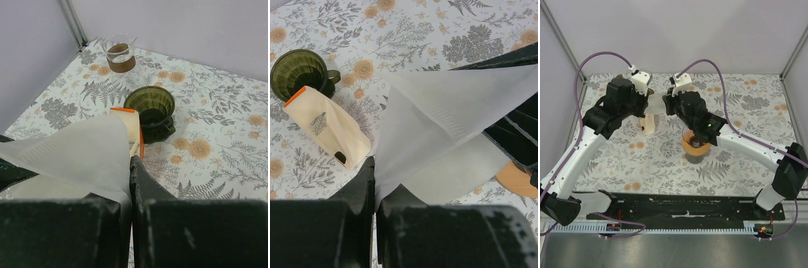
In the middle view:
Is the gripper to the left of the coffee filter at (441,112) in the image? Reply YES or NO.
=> YES
